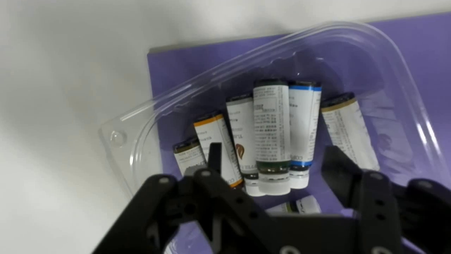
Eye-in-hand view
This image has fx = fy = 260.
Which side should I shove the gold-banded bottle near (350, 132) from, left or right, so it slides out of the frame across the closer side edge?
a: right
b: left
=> b: left
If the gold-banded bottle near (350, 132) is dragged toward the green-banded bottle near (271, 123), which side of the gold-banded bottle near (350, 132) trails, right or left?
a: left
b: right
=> b: right
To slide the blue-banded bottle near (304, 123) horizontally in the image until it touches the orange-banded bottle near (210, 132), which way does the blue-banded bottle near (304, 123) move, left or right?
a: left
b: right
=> a: left
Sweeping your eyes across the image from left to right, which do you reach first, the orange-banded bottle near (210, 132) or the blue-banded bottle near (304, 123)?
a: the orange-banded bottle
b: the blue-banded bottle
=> a: the orange-banded bottle
